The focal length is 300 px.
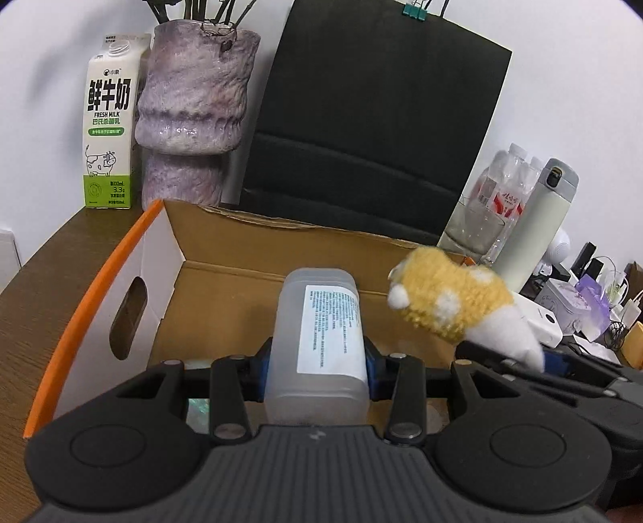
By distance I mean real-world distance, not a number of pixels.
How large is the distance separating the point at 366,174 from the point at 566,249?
47.7 centimetres

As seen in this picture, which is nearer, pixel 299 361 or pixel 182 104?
pixel 299 361

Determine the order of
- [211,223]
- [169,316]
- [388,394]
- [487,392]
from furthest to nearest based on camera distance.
[211,223] → [169,316] → [388,394] → [487,392]

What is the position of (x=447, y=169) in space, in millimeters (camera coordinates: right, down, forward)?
(152, -117, 315)

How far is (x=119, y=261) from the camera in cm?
16.3

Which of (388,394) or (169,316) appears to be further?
(169,316)

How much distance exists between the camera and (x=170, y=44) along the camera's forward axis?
0.21 meters

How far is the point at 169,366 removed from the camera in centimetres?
8.9

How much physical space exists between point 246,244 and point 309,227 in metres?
0.06

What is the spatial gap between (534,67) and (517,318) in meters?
0.47

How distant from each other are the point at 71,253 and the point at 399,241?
0.35 m

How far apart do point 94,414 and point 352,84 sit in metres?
0.33

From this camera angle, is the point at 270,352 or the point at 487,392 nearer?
the point at 487,392

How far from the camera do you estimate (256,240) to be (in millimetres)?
273

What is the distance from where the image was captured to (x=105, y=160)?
28.7 cm

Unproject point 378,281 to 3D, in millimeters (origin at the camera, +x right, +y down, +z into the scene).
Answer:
(65, 13, 318)

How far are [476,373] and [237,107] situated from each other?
0.33 metres

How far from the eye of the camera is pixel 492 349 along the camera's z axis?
16.2 centimetres

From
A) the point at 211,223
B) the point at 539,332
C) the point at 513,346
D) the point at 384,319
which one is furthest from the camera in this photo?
the point at 539,332

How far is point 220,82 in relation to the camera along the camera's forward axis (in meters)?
0.25

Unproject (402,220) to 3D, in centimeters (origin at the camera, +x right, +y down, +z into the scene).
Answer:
(10.4, -6.0, 35.6)

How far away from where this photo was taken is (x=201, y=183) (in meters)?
0.33

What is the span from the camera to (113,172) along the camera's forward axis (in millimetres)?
301
